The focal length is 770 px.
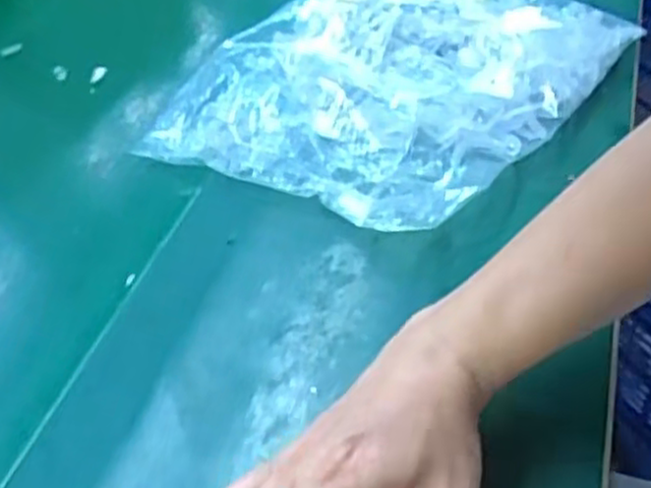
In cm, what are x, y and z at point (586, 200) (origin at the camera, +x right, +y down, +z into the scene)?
(13.5, -2.3, 39.3)

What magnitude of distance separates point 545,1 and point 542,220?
0.33m

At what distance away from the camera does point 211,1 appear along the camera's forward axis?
1426mm

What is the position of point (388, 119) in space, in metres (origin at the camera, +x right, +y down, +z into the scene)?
(0.049, -0.096, 0.587)

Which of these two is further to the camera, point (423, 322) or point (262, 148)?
point (262, 148)

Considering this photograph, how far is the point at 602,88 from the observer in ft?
2.05

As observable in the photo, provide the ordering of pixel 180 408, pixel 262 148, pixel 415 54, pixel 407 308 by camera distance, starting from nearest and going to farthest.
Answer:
pixel 180 408 < pixel 407 308 < pixel 262 148 < pixel 415 54

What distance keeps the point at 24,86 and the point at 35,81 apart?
14 millimetres

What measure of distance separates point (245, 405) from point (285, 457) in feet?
0.29

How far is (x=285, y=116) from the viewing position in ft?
1.96

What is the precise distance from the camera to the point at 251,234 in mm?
528

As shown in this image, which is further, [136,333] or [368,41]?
[368,41]

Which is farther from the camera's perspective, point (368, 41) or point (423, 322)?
point (368, 41)

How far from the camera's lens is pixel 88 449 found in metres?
0.43

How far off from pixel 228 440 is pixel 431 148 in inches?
10.46

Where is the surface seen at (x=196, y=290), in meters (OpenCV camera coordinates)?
(-0.081, 0.029, 0.500)

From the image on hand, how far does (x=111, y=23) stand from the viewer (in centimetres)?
140.7

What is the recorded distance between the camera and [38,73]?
0.86 meters

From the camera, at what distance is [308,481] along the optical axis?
325 mm

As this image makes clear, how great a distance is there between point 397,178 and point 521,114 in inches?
4.47

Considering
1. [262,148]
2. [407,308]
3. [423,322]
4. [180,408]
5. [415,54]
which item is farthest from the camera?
[415,54]

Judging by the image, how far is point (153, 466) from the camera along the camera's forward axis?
0.42 meters

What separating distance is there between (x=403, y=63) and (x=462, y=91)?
5.9cm
